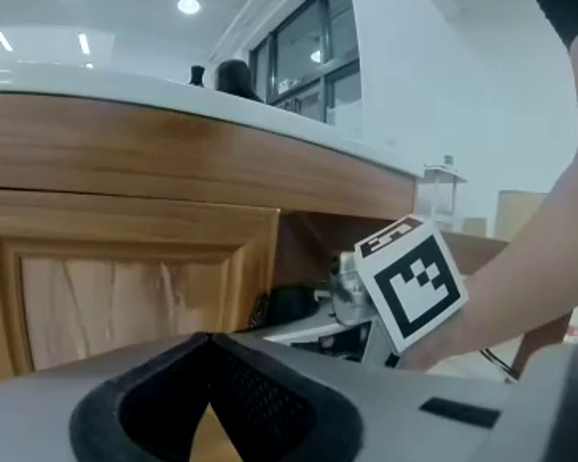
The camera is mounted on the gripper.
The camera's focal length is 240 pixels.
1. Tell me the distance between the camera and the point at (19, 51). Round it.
8 ft or so.
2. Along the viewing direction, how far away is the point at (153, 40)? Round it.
About 14 ft from the camera.
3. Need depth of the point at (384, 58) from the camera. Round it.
About 8 ft from the camera.
